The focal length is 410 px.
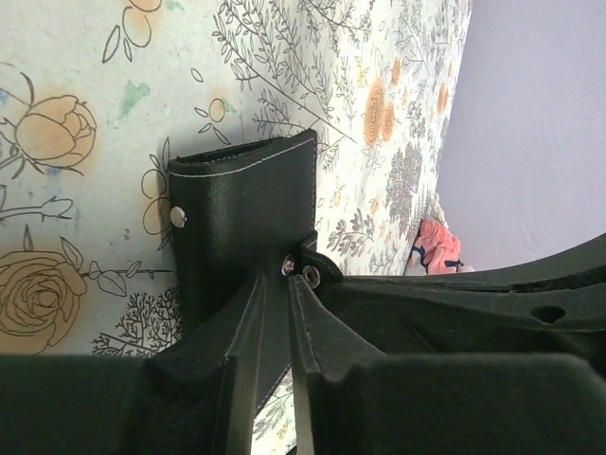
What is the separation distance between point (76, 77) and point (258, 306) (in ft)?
0.255

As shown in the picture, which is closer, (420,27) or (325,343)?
(325,343)

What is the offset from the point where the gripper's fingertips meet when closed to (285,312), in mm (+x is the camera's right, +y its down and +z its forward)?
(2, 16, 26)

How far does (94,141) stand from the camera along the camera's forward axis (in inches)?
3.81

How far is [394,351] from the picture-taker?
0.518 ft

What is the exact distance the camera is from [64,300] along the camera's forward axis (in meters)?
0.097

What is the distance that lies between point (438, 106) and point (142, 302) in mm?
499

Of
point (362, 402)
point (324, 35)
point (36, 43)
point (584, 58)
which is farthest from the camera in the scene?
point (584, 58)

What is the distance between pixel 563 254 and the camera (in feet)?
0.525

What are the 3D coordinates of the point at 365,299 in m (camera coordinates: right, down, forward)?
(0.023, 0.027, 0.157)

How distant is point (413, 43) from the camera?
0.355m

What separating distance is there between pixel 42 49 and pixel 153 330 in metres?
0.084

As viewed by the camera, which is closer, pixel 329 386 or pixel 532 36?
pixel 329 386

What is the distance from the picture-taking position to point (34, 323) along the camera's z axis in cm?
9.1

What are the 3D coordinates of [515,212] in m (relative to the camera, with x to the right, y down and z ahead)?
(0.319, -0.022, 0.626)

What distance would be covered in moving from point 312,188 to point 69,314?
104mm

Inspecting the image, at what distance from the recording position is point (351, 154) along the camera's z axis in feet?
0.873

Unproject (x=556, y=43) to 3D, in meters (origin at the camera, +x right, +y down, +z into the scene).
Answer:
(0.379, -0.276, 0.627)

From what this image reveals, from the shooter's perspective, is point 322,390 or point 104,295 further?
point 104,295

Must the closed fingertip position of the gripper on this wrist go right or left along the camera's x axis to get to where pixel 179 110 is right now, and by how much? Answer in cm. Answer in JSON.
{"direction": "left", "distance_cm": 2.8}

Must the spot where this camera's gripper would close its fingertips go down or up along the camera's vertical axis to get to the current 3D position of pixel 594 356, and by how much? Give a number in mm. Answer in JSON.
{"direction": "down", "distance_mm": 19}

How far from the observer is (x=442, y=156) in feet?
2.198

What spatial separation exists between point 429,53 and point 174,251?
0.381 meters

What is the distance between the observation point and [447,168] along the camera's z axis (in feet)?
2.193

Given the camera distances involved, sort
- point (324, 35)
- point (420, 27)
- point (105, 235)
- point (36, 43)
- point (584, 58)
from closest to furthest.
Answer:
point (36, 43) → point (105, 235) → point (324, 35) → point (420, 27) → point (584, 58)

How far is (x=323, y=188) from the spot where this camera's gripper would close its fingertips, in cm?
9.8

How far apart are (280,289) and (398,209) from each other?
283 millimetres
